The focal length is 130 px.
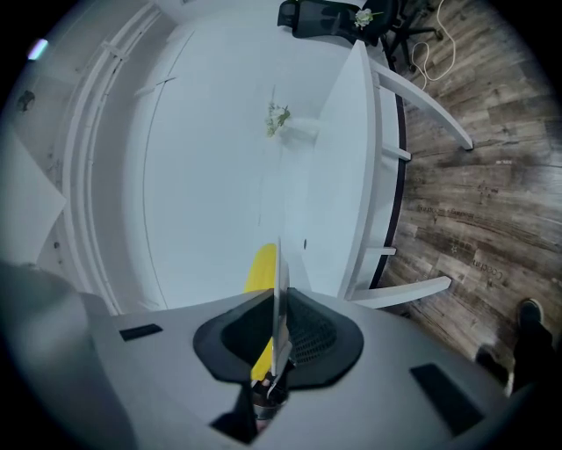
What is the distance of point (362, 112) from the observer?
24.3 centimetres

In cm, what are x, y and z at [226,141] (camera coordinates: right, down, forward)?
(-39.1, -59.3, 80.7)

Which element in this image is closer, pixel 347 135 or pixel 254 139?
pixel 347 135

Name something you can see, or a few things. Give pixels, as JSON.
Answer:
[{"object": "corn", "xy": [261, 269]}, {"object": "plate", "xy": [278, 281]}]

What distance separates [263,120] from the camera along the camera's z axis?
77.2 cm

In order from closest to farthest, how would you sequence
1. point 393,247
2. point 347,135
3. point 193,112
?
point 347,135
point 193,112
point 393,247

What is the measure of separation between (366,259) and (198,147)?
1.624m

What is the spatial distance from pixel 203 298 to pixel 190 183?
1.063 metres

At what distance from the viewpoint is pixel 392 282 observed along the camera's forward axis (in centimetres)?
88.0

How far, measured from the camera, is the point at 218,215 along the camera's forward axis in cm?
92.1

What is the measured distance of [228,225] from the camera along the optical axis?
3.070ft

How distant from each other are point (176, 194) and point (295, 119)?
1.020 meters

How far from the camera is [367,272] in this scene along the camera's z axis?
1036mm

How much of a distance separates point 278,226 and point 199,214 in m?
0.614

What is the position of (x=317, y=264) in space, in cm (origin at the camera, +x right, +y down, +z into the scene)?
(15.2, 17.0, 53.8)

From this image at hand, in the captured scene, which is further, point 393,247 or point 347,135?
point 393,247

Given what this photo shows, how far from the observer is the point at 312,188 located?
2.532 feet

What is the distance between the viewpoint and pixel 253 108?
0.752 metres
